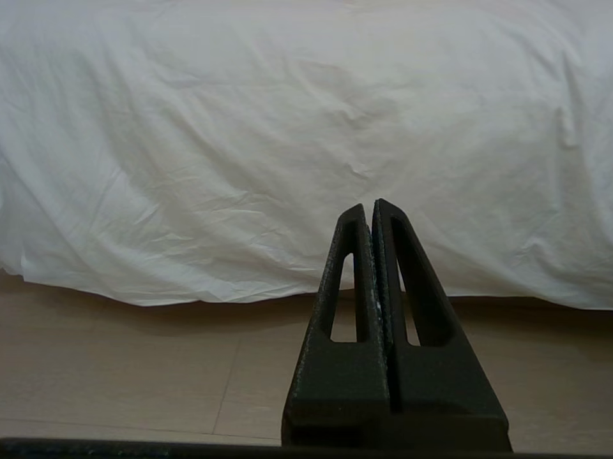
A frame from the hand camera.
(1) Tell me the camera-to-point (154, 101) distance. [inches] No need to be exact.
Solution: 23 in
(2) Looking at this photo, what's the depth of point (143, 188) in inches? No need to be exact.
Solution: 25 in
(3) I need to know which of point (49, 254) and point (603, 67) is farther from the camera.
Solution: point (49, 254)
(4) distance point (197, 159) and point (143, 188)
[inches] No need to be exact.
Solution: 4 in
